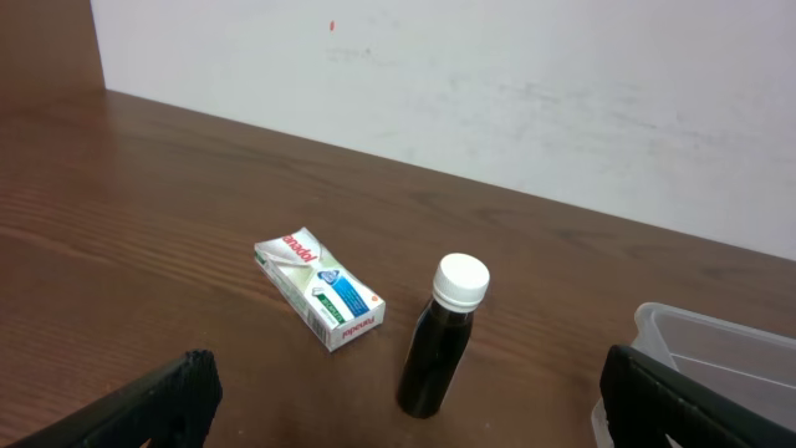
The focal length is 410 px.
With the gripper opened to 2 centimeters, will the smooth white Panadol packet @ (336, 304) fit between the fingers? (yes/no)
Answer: no
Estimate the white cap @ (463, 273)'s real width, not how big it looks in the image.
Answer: About 2.8 centimeters, judging by the image.
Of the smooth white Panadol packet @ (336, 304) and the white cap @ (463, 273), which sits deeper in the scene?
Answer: The smooth white Panadol packet, by depth.
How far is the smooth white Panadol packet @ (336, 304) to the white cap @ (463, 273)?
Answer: Somewhere around 11.4 centimeters.
